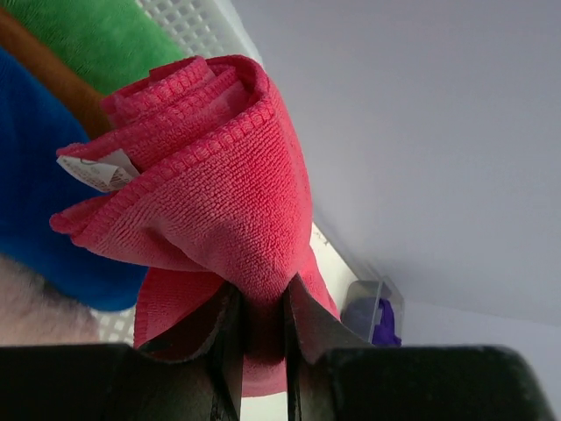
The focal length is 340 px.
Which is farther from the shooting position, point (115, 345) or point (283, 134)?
point (283, 134)

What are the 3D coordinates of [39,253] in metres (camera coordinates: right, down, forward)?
(-0.136, 0.022, 0.186)

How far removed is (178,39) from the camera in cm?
28.2

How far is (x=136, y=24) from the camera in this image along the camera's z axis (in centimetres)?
24.5

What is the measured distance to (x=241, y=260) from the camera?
4.12 inches

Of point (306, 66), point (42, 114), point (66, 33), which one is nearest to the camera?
point (42, 114)

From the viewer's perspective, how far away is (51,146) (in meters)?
0.172

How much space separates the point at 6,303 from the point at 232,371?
17.4cm

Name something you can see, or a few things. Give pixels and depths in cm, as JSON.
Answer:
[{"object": "pink roll", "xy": [210, 184], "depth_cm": 9.4}, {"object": "blue roll", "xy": [34, 184], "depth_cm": 17.0}, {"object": "green roll", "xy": [95, 34], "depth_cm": 23.0}]

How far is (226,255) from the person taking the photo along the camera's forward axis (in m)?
0.104

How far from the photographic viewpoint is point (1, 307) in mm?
180

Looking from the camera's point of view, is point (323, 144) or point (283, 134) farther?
point (323, 144)

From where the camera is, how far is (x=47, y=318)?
0.660 feet

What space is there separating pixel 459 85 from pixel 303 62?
5.83 inches

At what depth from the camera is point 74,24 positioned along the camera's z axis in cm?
22.1

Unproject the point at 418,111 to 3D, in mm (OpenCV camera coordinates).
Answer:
(136, -104, 349)

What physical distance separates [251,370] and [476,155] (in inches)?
14.18

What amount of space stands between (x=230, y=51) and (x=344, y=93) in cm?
12.8
